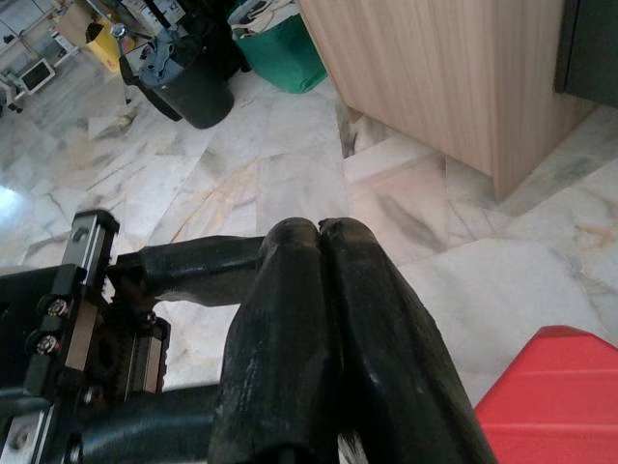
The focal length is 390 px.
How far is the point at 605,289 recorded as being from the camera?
30.74 inches

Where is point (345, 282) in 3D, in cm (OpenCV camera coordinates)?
(0.6, 0.9, 6.9)

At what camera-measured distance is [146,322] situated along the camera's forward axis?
0.137m

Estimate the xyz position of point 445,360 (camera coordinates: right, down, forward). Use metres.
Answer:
(0.022, 0.021, 0.063)

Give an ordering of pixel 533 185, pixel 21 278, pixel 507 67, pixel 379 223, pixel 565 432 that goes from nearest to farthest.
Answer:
pixel 21 278
pixel 565 432
pixel 507 67
pixel 533 185
pixel 379 223

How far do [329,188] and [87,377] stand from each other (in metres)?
1.128

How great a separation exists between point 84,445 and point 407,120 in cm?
102.3

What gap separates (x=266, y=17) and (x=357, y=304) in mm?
1616

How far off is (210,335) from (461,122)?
2.884 feet

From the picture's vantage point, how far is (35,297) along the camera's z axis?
11.6 cm

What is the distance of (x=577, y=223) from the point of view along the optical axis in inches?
33.93

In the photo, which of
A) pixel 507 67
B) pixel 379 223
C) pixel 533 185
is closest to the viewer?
pixel 507 67

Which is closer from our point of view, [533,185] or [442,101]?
[442,101]

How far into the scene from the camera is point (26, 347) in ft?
0.345

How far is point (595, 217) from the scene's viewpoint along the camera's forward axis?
2.799 feet

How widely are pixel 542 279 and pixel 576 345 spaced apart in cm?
50.5

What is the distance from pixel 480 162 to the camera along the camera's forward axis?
89.7 centimetres

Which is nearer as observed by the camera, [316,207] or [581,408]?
[581,408]

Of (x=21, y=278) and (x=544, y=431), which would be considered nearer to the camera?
(x=21, y=278)

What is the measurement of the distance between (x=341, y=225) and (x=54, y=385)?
3.45 inches

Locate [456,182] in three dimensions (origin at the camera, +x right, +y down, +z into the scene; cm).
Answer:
(39.0, -12.5, 103.8)

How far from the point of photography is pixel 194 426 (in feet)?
0.311

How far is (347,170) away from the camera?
4.020 feet
